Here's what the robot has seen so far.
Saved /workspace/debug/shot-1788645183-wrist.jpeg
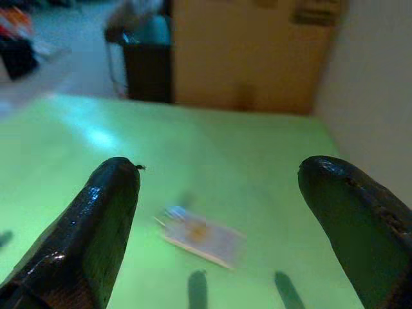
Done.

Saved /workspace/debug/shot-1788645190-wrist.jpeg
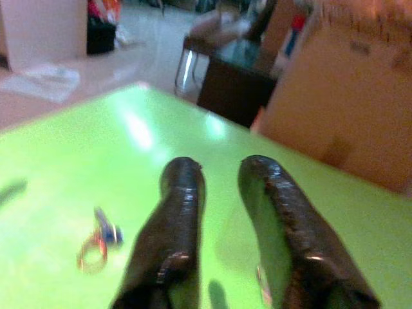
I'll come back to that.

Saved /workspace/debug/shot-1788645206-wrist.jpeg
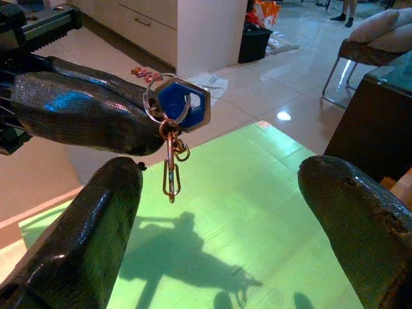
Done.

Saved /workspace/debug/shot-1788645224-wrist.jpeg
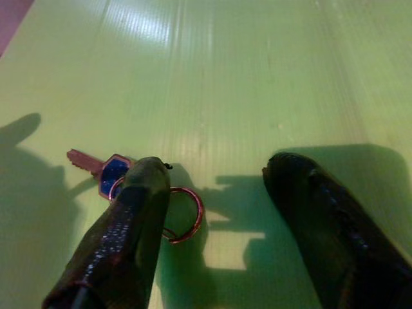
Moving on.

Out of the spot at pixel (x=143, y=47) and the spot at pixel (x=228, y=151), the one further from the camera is the spot at pixel (x=143, y=47).
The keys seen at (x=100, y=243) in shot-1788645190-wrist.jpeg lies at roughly twenty-four centimetres from the camera.
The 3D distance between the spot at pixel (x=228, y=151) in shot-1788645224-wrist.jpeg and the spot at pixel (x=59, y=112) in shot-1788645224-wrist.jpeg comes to ten centimetres.
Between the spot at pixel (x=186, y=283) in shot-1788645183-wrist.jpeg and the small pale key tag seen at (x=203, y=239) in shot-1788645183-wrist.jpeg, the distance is five centimetres.
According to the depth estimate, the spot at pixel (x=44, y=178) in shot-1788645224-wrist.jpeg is thirteen centimetres from the camera.
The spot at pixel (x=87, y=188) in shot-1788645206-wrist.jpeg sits seven centimetres from the camera.
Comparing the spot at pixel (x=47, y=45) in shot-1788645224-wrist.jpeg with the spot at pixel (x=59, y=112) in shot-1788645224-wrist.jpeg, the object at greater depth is the spot at pixel (x=47, y=45) in shot-1788645224-wrist.jpeg.
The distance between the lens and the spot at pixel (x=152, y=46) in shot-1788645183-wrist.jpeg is eighty-seven centimetres.
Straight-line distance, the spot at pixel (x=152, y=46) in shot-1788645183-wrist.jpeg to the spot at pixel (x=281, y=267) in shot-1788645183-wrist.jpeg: eighty-two centimetres.
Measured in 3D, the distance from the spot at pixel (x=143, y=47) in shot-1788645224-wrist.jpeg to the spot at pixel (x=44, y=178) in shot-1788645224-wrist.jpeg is nine centimetres.
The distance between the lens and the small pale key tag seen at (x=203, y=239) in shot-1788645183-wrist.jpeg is twenty-nine centimetres.
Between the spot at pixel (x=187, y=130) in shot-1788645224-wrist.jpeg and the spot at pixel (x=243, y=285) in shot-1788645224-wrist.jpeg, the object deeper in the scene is the spot at pixel (x=187, y=130) in shot-1788645224-wrist.jpeg.
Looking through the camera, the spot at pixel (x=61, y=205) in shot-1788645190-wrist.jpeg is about twenty-six centimetres away.
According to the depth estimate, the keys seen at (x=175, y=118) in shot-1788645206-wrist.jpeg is eleven centimetres from the camera.
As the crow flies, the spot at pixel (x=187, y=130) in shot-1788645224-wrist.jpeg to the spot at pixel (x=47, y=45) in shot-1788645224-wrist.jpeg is fourteen centimetres.
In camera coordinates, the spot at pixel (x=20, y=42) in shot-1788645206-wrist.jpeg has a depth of twelve centimetres.
